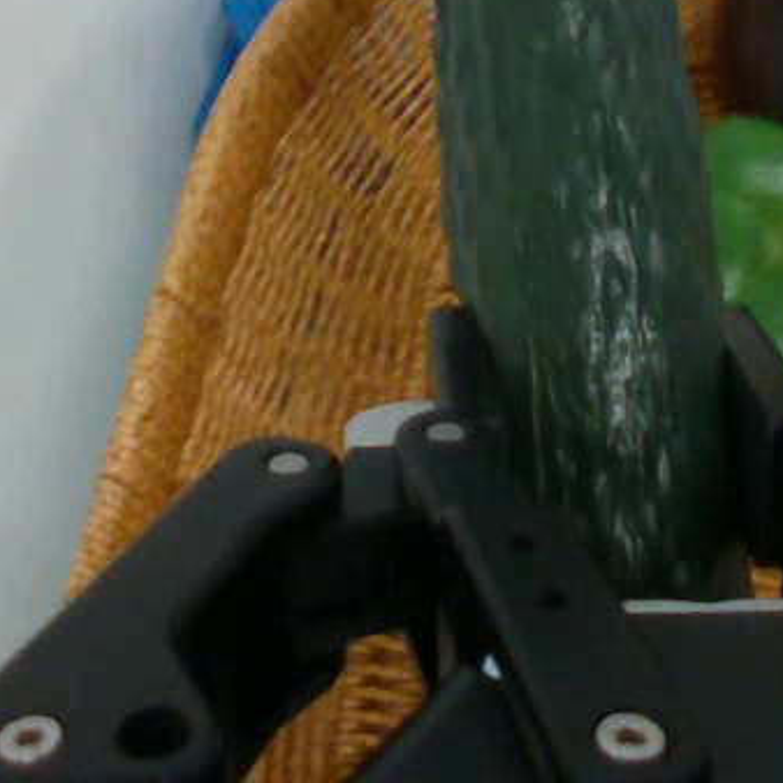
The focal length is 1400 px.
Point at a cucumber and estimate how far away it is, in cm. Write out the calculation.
Location: (568, 121)
Edges: (442, 145), (697, 113)
Apparent size = sqrt((697 - 442)^2 + (145 - 113)^2) = 257 px
True size: about 3.2 cm
Depth = focal length * true size / apparent size = 1400 * 3.2 / 257 = 17.4 cm
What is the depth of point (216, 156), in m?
0.346
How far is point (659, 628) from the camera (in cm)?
11.6
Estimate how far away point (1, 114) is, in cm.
46.1
